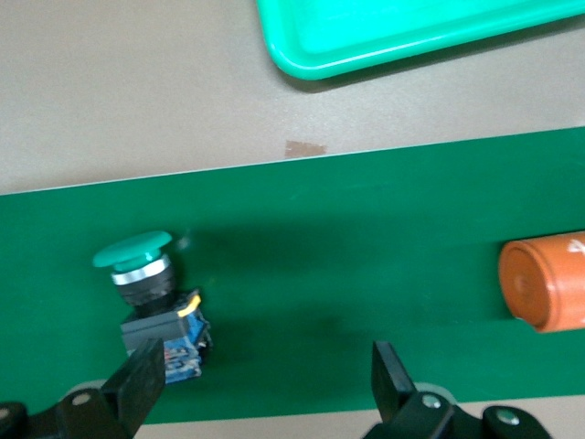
> To reach the green-capped button, does the green tray @ (x=317, y=38) need to go left or right, judging by the image?
left
> The green-capped button won't move. To reach it, does the green tray @ (x=317, y=38) go up or down in the image?
down
